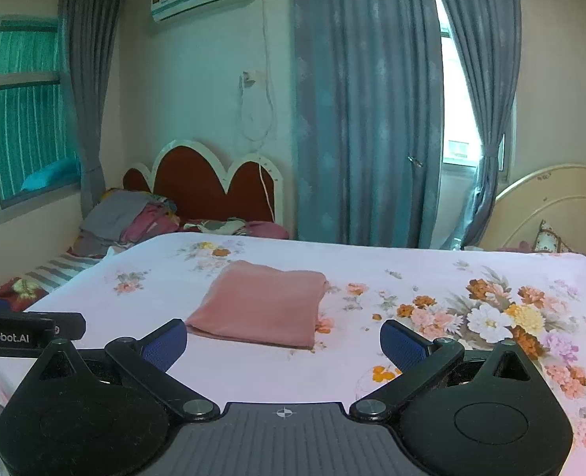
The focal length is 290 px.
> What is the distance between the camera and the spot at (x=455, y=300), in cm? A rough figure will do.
roughly 62 cm
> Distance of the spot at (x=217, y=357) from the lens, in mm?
roughly 480 mm
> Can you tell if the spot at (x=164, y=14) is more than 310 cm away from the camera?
no
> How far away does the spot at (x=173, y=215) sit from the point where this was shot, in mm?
roughly 1996 mm
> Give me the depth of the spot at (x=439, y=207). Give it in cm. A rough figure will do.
roughly 165 cm
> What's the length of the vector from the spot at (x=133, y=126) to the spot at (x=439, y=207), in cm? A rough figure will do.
roughly 243 cm
